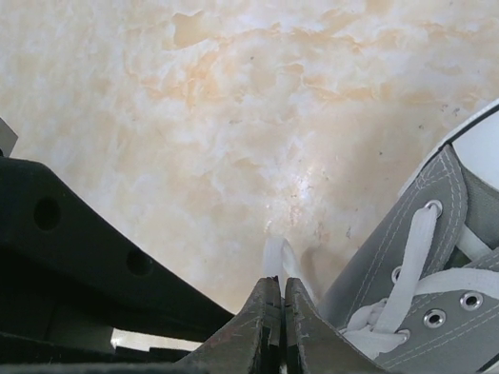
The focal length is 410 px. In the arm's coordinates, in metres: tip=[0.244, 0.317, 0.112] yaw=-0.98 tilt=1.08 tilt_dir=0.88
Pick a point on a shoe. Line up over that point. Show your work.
Shoe: at (482, 259)
Spot straight below the gripper: (339, 288)
Offset right in the picture ≈ 0.065 m
Offset up in the picture ≈ 0.012 m
Picture right, in the arm's axes = (cos(yaw), sin(yaw)) = (cos(-0.98), sin(-0.98)) = (0.557, -0.830)
Picture up, in the arm's axes = (-sin(yaw), cos(yaw)) = (0.830, 0.557)
Move = offset right * picture right + offset up * picture up = 0.065 * (0.557, -0.830) + 0.012 * (0.830, 0.557) = (0.046, -0.047) m
New position = tip + move = (0.244, 0.317) + (0.046, -0.047) = (0.290, 0.270) m
Distance to move = sqrt(0.046^2 + (-0.047)^2) = 0.066 m
Already lined up (within 0.02 m)? 0.066 >= 0.02, so no
